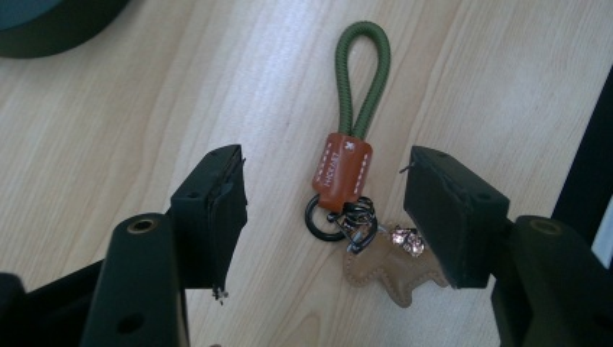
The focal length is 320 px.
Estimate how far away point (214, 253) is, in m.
0.078
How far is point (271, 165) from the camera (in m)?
0.177
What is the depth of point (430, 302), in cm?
17.3
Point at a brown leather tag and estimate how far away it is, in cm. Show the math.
Location: (339, 178)
Opposite edges: (328, 208), (354, 138)
Size in pixels = sqrt((354 - 328)**2 + (208 - 138)**2) = 75 px
Actual size ~ 3.9 cm
Depth = focal length * actual size / size in pixels = 320 * 3.9 / 75 = 16.6 cm
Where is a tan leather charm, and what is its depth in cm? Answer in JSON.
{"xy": [383, 263], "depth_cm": 16.2}
